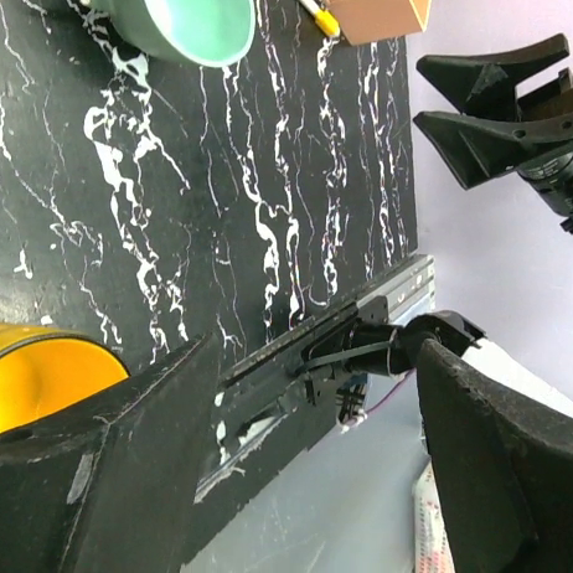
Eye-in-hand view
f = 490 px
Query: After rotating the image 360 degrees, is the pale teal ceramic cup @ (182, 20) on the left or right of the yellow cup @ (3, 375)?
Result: Right
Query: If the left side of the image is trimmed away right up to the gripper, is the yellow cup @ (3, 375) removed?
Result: Yes
